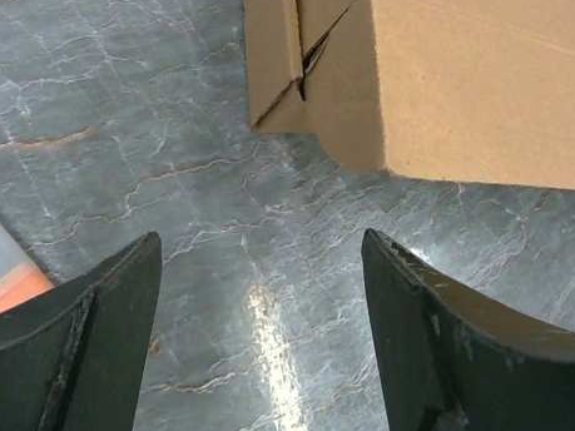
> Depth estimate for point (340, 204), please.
Looks like 24.9 centimetres.
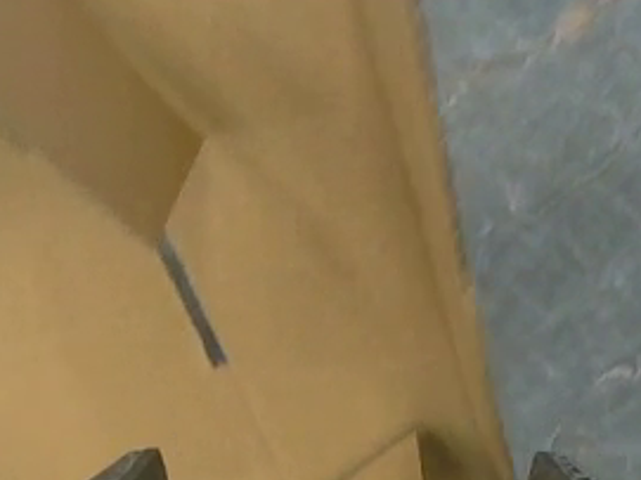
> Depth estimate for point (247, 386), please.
Looks like 25.0 centimetres.
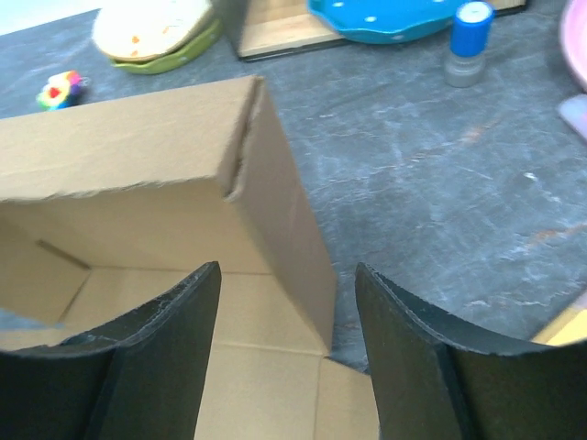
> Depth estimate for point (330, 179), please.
Looks like 31.9 centimetres.
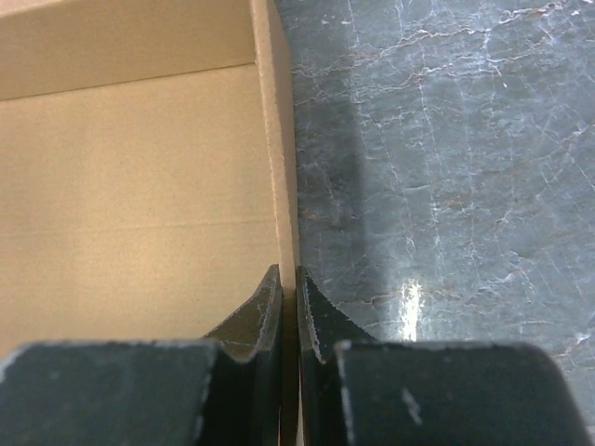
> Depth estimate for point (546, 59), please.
Looks like 16.5 centimetres.
